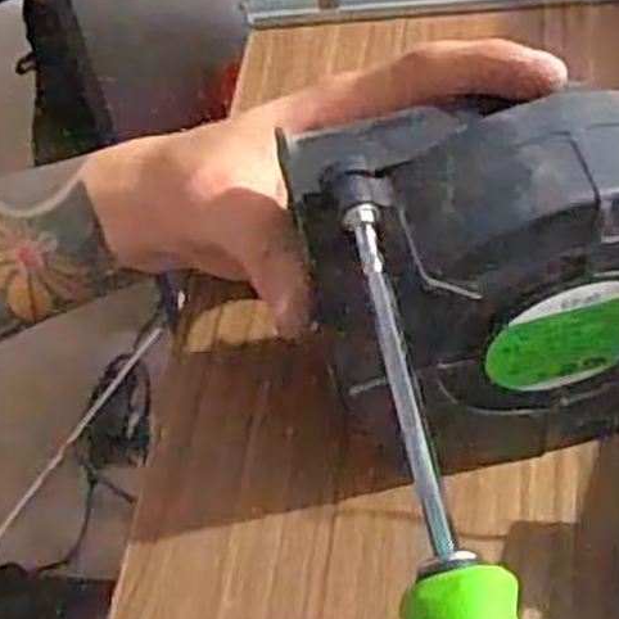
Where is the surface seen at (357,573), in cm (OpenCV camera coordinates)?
(1.5, 8.2, 30.6)

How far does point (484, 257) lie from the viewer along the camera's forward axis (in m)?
0.23

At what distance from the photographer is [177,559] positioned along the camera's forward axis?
315 millimetres

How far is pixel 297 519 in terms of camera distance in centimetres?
31.7

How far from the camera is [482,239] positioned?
22.6 centimetres

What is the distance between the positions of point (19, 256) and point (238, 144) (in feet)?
0.35

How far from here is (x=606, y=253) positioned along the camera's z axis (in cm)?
23.6

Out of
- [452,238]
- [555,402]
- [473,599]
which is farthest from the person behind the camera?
[555,402]

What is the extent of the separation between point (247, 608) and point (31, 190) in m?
0.17

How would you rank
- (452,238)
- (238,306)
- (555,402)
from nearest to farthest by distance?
(452,238)
(555,402)
(238,306)

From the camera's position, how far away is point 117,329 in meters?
1.27

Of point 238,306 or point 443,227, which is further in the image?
point 238,306

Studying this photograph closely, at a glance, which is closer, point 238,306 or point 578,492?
point 578,492

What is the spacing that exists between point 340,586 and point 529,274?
123 mm

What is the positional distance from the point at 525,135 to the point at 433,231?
0.098 ft

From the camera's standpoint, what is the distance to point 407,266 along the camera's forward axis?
0.23 meters

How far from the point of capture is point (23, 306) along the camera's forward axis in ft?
1.25

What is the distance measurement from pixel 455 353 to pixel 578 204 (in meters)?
0.06

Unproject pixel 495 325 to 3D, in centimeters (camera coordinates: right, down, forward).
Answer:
(4.6, 0.4, 25.0)

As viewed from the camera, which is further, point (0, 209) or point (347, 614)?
point (0, 209)

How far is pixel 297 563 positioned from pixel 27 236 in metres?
0.16

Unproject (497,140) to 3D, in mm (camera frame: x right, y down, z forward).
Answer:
(43, -38, 233)

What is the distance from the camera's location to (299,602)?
303mm
